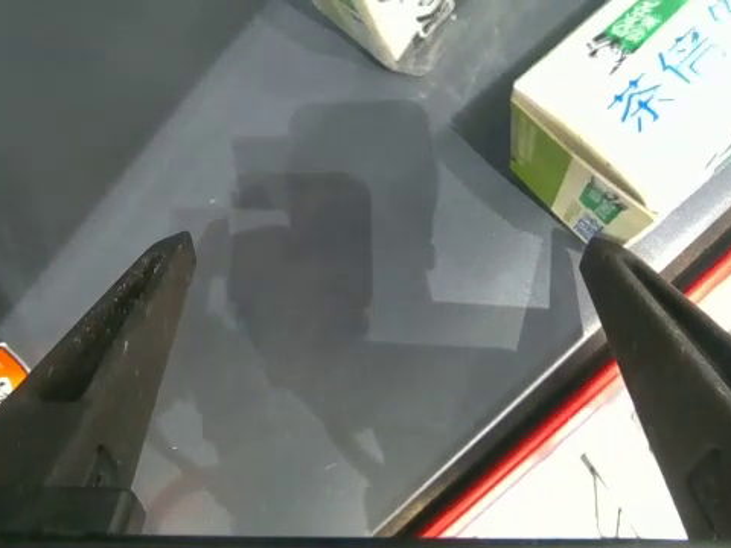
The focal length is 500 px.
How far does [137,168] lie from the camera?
0.597 ft

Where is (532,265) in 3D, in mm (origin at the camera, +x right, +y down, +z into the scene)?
(49, -2, 148)

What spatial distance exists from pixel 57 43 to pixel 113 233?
0.087m

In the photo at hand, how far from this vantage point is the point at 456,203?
0.154m

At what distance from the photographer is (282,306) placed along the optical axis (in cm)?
16.4

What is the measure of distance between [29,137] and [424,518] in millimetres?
206

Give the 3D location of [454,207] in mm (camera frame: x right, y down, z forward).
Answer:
(27, -20, 154)

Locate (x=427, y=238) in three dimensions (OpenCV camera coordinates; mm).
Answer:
(19, -11, 155)

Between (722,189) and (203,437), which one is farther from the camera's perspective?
(203,437)

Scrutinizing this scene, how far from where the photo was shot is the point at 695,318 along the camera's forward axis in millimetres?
93

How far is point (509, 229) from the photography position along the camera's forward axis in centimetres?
15.0

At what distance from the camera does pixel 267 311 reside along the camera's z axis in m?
0.165

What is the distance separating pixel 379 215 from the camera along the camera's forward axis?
6.27 inches

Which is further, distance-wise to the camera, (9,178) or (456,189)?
(9,178)

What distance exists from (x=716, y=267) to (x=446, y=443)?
0.091 metres

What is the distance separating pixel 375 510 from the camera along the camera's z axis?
0.500ft

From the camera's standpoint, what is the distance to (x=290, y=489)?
159 mm

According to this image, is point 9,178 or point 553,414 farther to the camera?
point 9,178

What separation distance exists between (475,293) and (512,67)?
0.070 metres

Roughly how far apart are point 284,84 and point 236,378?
0.102 metres

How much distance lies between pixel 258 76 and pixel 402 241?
7.9 centimetres
